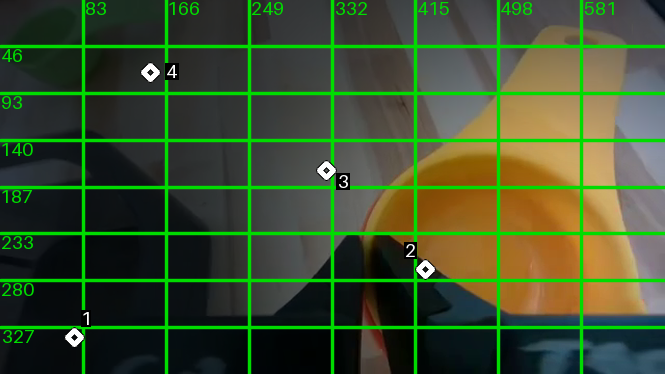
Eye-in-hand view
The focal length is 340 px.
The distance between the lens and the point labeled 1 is 18.1 cm.
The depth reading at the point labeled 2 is 7.7 cm.
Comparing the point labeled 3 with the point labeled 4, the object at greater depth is the point labeled 4.
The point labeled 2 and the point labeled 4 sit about 28.5 cm from each other.
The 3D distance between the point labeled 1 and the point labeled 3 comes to 16.5 cm.
